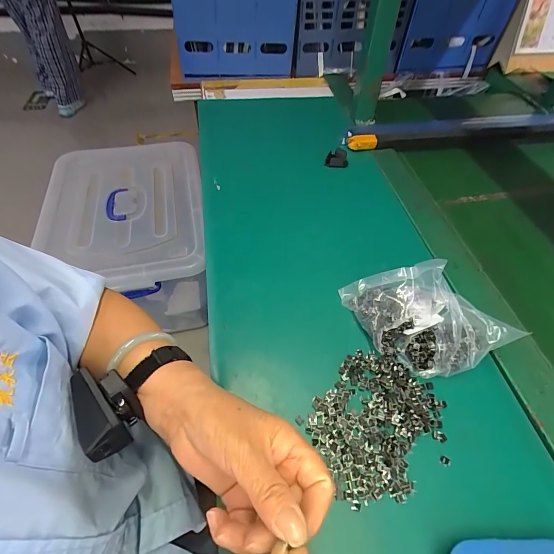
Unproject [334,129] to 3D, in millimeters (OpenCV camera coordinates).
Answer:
(142, -364, 786)

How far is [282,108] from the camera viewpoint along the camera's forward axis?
725mm

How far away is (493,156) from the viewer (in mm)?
618

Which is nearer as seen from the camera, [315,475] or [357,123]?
[315,475]

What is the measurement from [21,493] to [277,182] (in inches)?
37.31

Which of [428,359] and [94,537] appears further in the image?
[428,359]

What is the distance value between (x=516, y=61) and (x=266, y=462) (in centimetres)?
108.2

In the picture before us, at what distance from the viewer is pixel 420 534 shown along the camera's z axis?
264 millimetres

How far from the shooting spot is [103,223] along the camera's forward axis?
3.143 feet

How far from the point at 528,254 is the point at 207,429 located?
0.488m

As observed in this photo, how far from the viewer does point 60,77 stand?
190.2 cm

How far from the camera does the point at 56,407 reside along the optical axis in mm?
229

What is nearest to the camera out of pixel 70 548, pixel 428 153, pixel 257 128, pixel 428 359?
pixel 70 548

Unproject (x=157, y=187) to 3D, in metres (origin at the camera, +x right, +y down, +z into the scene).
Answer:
(-0.403, -0.300, 1.068)

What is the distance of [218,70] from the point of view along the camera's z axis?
758 mm

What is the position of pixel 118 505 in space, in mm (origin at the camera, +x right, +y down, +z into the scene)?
(-123, 177, 247)

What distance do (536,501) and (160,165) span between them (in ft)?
3.919

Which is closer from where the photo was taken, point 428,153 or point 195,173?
point 428,153

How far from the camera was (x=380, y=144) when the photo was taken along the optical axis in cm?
58.0

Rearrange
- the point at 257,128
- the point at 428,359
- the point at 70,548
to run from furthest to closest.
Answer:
the point at 257,128 > the point at 428,359 > the point at 70,548

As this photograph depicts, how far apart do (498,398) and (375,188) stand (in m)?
0.398

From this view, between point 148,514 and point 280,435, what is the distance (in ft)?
0.663

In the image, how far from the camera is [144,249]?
35.43 inches
